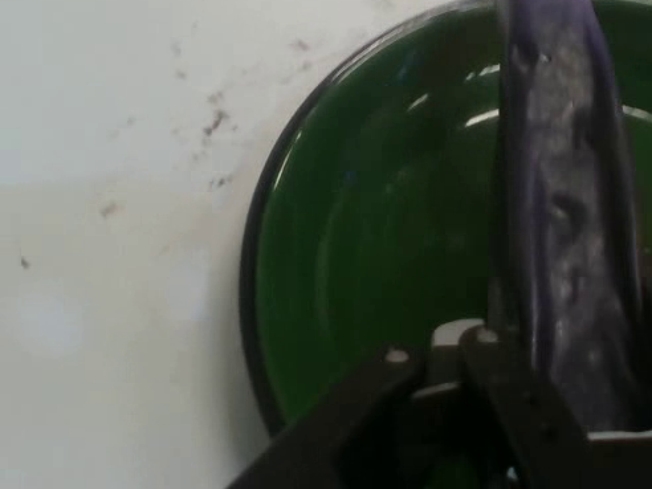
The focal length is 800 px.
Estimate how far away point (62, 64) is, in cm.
30.9
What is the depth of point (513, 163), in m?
0.18
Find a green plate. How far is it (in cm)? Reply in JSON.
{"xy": [366, 249], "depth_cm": 26.7}
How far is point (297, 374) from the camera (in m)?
0.22
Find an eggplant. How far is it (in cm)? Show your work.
Position in the image: (566, 240)
Edges: (496, 161), (627, 148)
Apparent span = √((627 − 496)² + (161 − 148)²) = 132 px
Real span ≈ 2.9 cm
Depth = focal length × real span / apparent span = 800 × 2.9 / 132 = 17.6 cm
